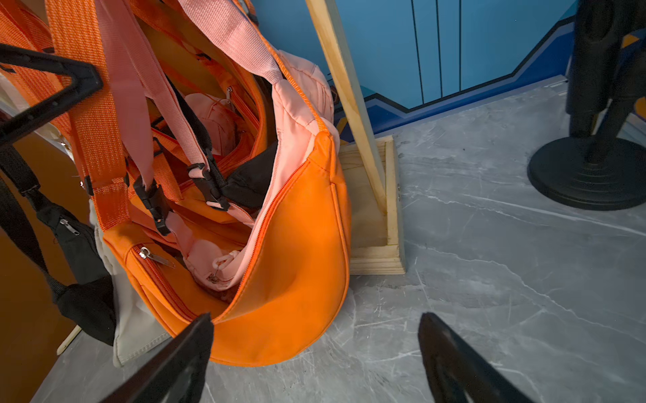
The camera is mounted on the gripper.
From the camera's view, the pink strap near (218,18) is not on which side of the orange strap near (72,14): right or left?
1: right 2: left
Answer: 2
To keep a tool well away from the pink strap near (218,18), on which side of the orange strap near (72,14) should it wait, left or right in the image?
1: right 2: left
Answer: 2
